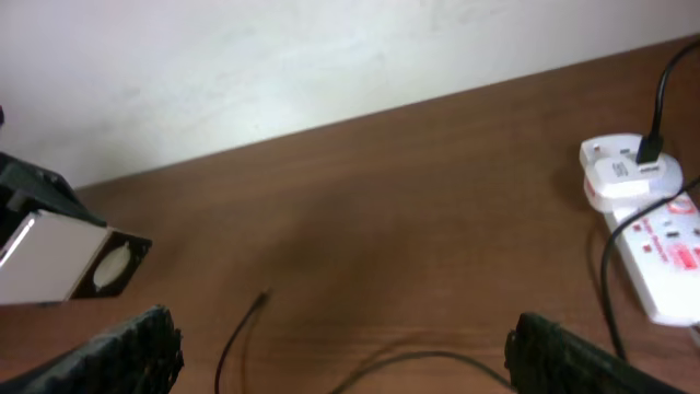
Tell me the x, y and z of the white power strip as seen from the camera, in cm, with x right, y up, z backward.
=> (27.6, -3.9, -31.0)
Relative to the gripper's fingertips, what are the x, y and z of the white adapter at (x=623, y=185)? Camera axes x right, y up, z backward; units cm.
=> (25.3, 4.4, -22.6)
